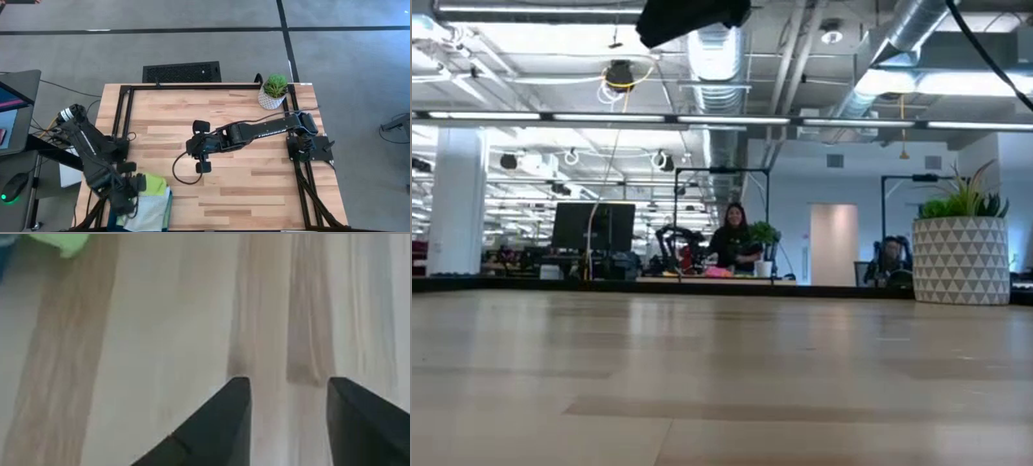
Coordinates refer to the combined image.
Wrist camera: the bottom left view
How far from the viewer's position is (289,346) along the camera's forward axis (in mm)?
342

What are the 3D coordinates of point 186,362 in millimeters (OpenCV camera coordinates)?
(-12, 8, 329)

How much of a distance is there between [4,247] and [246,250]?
173 millimetres

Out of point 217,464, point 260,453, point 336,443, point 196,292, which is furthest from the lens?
point 196,292

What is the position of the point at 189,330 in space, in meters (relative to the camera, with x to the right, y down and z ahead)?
(-0.011, -0.014, 0.335)

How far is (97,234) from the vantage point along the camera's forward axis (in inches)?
13.69

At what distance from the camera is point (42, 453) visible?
0.987ft

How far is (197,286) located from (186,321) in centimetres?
3.0

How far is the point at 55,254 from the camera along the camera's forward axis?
33.9 centimetres

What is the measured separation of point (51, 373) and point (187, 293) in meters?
0.108

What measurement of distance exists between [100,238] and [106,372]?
0.333 feet

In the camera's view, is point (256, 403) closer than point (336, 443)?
No

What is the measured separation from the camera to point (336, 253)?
37.0 cm

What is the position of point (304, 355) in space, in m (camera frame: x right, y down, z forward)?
(0.075, 0.003, 0.341)

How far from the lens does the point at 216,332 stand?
13.29 inches

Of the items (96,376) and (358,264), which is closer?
(96,376)

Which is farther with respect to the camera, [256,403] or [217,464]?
[256,403]

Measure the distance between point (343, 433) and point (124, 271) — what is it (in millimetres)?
275

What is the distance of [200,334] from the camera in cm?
33.6

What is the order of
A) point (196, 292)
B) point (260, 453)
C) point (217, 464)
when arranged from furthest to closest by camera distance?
point (196, 292) > point (260, 453) > point (217, 464)

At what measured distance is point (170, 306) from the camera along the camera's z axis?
1.112 feet

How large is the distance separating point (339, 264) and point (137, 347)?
6.86 inches

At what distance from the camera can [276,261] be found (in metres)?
0.361
